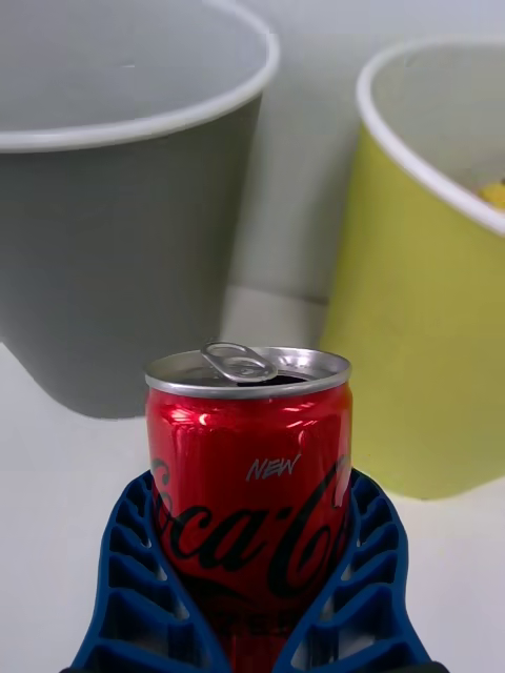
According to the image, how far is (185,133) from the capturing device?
14.2 centimetres

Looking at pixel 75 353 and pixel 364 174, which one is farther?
pixel 75 353

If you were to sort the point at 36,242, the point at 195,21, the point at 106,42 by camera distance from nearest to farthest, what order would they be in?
the point at 36,242 < the point at 195,21 < the point at 106,42

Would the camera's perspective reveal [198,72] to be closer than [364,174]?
No

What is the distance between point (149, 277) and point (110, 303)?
0.025m

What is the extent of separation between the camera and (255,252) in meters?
0.385

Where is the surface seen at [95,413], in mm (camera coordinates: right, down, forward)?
(-118, 58, 312)

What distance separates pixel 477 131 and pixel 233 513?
9.99 inches

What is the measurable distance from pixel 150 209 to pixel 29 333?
0.375 feet

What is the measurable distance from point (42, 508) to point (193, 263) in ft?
0.643

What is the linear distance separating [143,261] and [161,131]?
64 millimetres

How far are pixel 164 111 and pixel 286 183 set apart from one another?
10.1 centimetres

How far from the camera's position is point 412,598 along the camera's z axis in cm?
25.6

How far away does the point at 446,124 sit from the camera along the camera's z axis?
23.4 centimetres

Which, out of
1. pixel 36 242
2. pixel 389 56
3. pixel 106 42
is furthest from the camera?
pixel 106 42

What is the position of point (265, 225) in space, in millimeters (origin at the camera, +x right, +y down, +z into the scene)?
(13, -97, 357)

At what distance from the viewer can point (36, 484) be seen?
0.920 feet

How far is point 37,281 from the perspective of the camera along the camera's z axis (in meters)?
0.181

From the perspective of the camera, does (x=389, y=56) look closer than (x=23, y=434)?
Yes

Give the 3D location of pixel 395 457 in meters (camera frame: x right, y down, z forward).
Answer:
(0.092, 0.077, 0.263)

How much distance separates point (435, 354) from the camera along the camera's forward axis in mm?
174

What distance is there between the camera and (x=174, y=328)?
250 mm

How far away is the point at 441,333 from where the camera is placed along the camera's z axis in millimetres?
164
